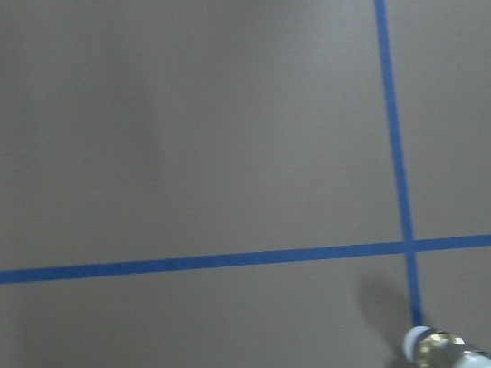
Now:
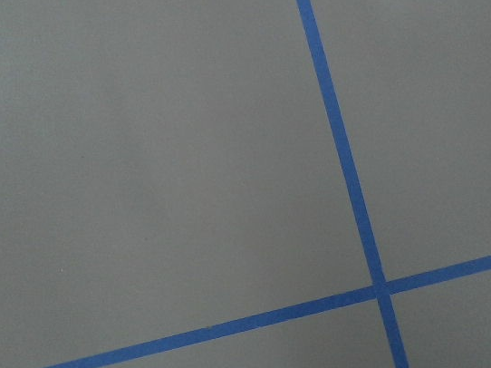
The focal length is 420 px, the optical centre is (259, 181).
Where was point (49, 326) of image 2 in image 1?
out of view
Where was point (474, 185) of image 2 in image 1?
[46, 202]
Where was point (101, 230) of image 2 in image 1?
out of view
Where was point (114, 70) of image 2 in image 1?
out of view
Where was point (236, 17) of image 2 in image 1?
out of view
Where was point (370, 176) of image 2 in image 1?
out of view
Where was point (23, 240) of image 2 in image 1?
out of view
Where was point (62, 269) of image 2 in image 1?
out of view
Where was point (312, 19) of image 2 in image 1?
out of view
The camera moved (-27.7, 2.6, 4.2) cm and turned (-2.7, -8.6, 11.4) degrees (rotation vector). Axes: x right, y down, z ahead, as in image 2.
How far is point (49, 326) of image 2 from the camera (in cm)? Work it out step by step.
Same point in image 1: out of view, so can't triangulate
Estimated depth: about 33.3 cm
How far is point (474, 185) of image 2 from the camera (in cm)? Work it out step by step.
Same point in image 1: (46, 202)
Lens distortion: small
Corrected for the turn = (46, 202) rotated by (2.7, 8.6, -11.4) degrees = (126, 215)
Shift in x = 126 - 474 = -348 px
Pixels from centre = 126 - 259 = -133 px
Depth = (focal length * move right - pixels from centre * move ahead) / shift = (420 * (-27.7) - (-133) * 4.2) / (-348) = (-11634 - (-558.6)) / (-348) = -11075.4 / (-348) = 31.8 cm
